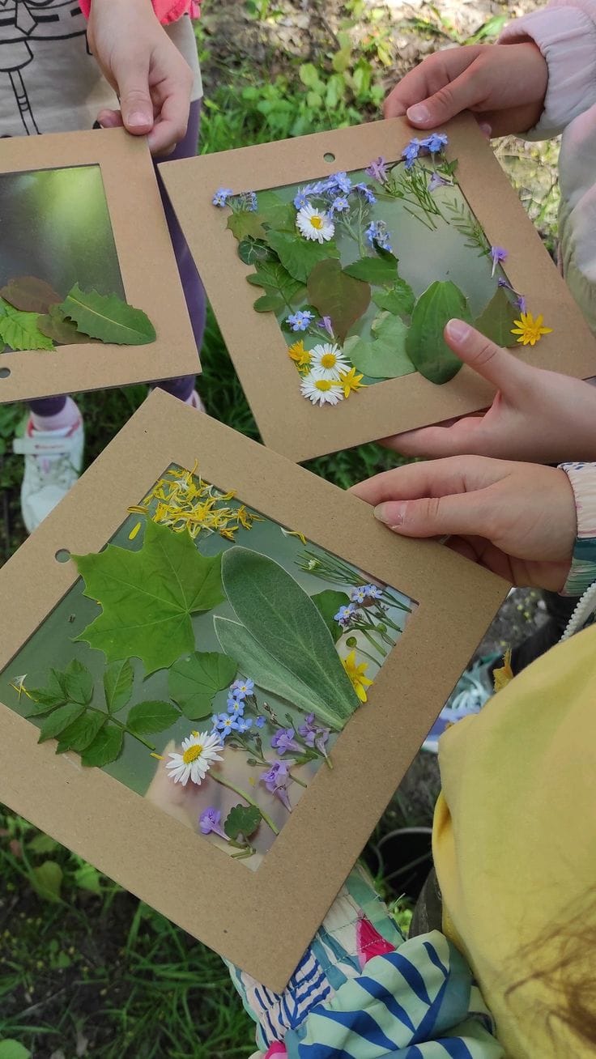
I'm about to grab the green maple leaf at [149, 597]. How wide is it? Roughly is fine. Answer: 3 inches
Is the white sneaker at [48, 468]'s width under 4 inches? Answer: Yes
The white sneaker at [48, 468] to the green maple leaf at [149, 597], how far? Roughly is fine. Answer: 14 inches
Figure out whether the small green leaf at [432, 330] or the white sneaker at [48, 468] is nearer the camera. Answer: The small green leaf
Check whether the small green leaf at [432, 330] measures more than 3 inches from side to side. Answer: No
